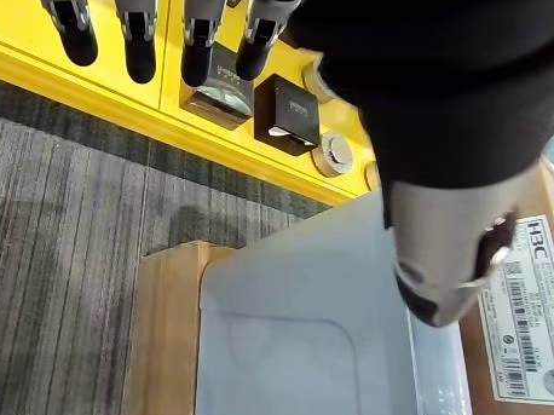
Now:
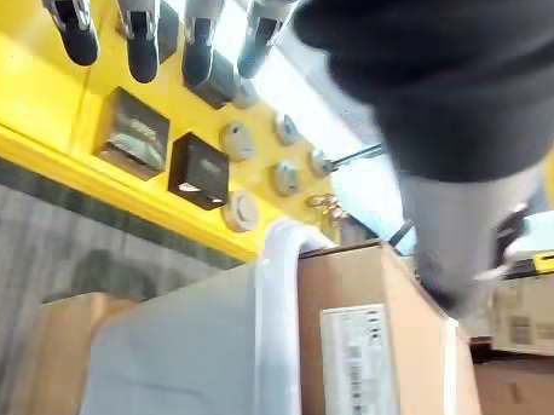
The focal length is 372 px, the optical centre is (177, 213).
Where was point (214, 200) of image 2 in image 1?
[305, 143]
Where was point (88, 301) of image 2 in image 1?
[193, 249]
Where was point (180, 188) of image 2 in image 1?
[270, 133]
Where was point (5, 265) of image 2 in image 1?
[109, 222]
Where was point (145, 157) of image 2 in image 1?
[233, 104]
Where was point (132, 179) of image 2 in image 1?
[219, 129]
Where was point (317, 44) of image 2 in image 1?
on the gripper
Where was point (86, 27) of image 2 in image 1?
on the gripper
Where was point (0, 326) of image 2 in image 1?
[113, 276]
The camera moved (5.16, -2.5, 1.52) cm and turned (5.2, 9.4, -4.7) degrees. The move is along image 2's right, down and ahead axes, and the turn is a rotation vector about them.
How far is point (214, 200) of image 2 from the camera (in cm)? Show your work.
Match in image 1: (305, 143)
Lens distortion: small
Corrected for the turn = (305, 143) rotated by (-5.2, -9.4, 4.7) degrees = (242, 187)
Disparity in x = 242 - 214 = 28 px
Pixels from centre = 242 - 177 = 65 px
Depth = (focal length × move right - pixels from centre × move ahead) / disparity = (372 × 5.16 - 65 × 1.52) / 28 = (1919.52 - 98.8) / 28 = 1820.72 / 28 = 65.0 cm
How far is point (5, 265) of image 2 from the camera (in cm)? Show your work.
Match in image 1: (109, 222)
Lens distortion: small
Corrected for the turn = (109, 222) rotated by (-5.2, -9.4, 4.7) degrees = (41, 249)
Disparity in x = 41 - 5 = 36 px
Pixels from centre = 41 - 177 = -136 px
Depth = (focal length × move right - pixels from centre × move ahead) / disparity = (372 × 5.16 - (-136) × 1.52) / 36 = (1919.52 - (-206.72)) / 36 = 2126.24 / 36 = 59.1 cm
